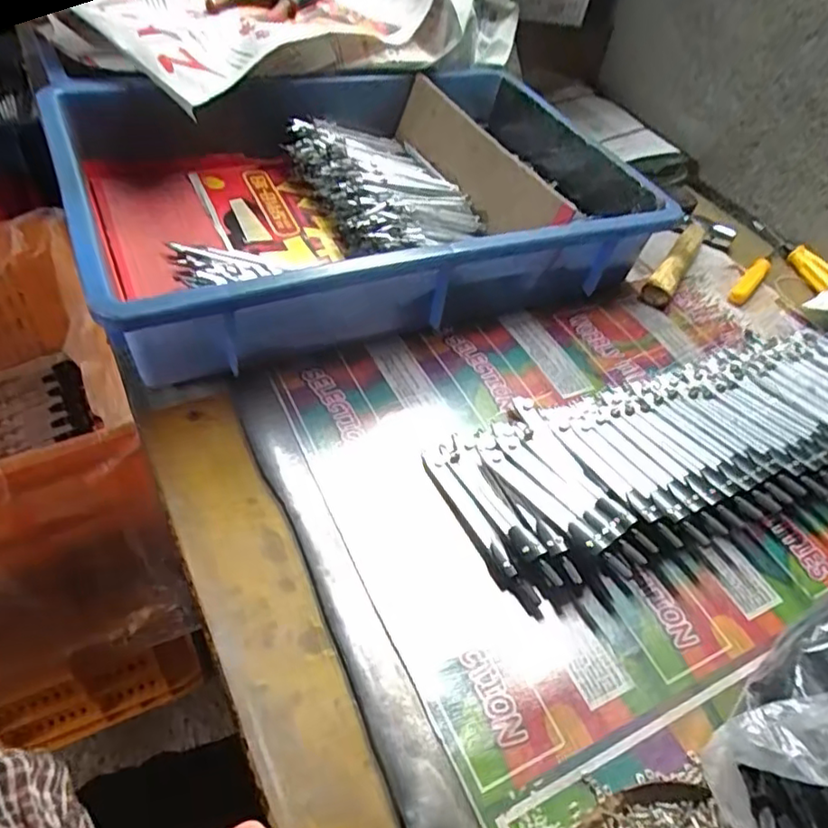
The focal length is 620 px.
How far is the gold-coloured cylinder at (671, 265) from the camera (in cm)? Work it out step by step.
Edges: (700, 223), (649, 305)
Actual span ≈ 8.8 cm
Apparent span = √((700 - 649)² + (305 - 223)²) = 97 px
Distance = focal length · actual span / apparent span = 620 · 8.8 / 97 = 56.2 cm
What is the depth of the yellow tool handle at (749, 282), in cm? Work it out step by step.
Edges: (767, 258), (732, 304)
Actual span ≈ 5.3 cm
Apparent span = √((767 - 732)² + (304 - 258)²) = 58 px
Distance = focal length · actual span / apparent span = 620 · 5.3 / 58 = 56.7 cm
